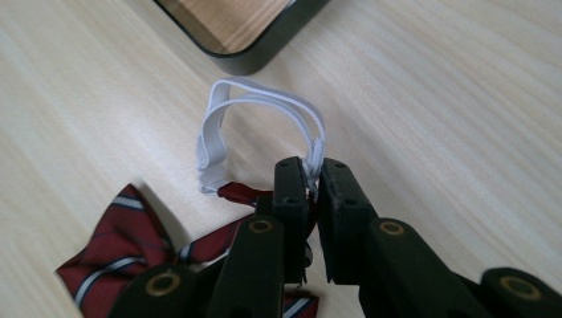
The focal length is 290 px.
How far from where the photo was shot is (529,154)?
0.145 metres

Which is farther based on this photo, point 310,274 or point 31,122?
point 31,122

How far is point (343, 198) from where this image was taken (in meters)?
0.077

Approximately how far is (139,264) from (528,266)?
0.654 feet

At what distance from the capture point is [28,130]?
17.6 centimetres

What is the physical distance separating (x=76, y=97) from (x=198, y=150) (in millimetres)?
92

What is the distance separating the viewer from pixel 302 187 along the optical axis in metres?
0.087

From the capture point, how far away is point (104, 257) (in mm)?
158

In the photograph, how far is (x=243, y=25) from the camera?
0.156 m

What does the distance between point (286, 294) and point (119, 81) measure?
0.511 ft

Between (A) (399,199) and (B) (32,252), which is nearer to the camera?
(A) (399,199)

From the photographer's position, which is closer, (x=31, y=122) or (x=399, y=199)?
(x=399, y=199)

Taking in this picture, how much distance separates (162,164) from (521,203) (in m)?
0.192

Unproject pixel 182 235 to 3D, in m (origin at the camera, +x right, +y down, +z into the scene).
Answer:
(-0.055, 0.043, 0.162)

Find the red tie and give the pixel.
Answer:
(113, 259)

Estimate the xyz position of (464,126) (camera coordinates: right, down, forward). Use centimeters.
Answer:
(9.6, -1.7, 14.9)

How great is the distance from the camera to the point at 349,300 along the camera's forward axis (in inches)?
5.94

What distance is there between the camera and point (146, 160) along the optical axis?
167mm
